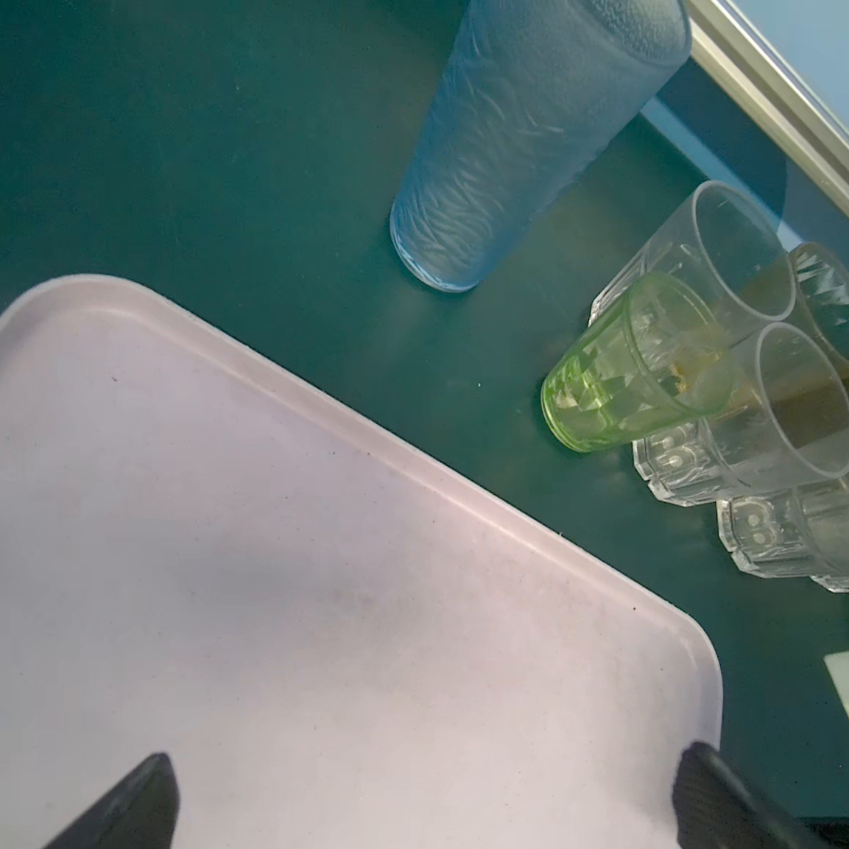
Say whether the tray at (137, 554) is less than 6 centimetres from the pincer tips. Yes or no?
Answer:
no
